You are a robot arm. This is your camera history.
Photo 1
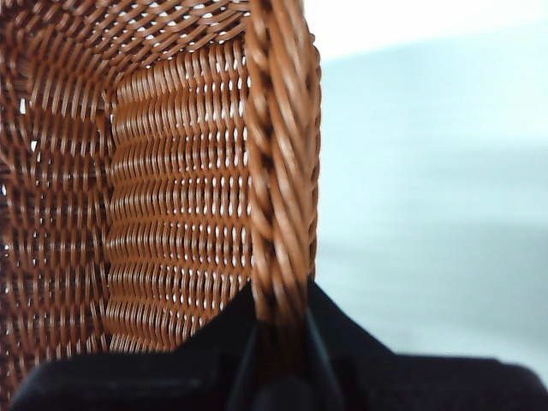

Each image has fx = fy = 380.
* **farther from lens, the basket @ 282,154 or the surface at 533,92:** surface at 533,92
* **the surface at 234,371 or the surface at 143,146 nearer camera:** surface at 234,371
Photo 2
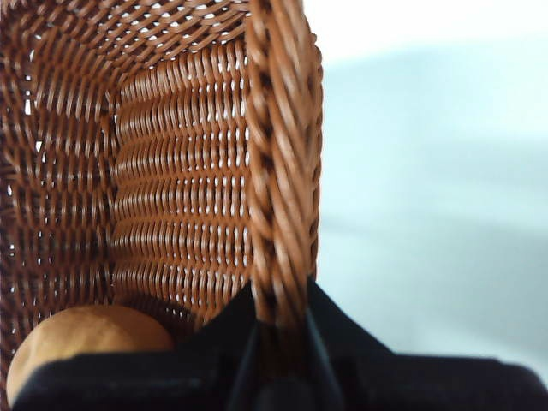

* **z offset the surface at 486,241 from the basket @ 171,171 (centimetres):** 3.4
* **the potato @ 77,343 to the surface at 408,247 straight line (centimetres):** 20.5
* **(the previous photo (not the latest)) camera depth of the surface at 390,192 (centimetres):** 28.7
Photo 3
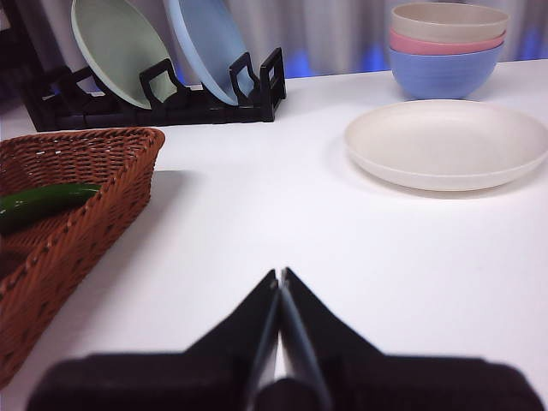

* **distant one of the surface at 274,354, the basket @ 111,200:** basket @ 111,200
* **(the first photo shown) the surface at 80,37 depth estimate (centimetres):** 21.8
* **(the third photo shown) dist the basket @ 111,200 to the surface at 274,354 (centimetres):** 24.0
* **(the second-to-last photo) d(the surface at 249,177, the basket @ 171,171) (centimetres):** 5.5
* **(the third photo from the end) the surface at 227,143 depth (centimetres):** 19.5
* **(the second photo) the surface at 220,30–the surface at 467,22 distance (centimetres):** 20.4
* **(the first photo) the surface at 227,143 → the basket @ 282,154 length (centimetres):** 10.2
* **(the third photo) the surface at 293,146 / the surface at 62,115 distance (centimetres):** 41.2
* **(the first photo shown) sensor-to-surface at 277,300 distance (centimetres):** 9.9
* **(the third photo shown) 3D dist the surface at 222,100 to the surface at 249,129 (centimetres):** 6.1
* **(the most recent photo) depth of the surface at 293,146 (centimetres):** 49.6
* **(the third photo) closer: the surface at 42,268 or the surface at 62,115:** surface at 42,268
